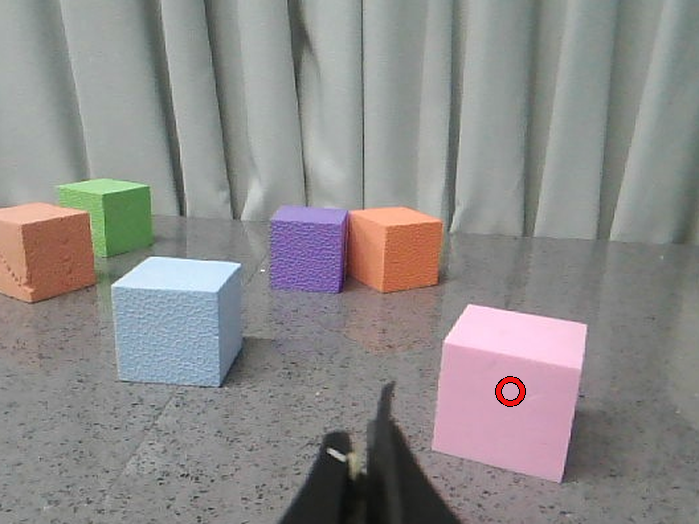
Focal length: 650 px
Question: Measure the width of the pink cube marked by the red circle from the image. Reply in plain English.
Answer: 63 millimetres wide.

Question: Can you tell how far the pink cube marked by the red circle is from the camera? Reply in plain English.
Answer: 300 millimetres from the camera.

